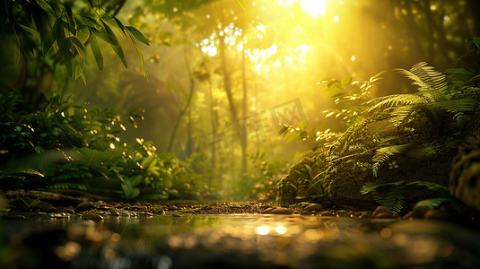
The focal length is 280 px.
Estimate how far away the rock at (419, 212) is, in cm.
202.5
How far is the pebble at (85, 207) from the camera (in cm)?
384.4
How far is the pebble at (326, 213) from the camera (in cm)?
308.6
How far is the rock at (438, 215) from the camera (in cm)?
180.2
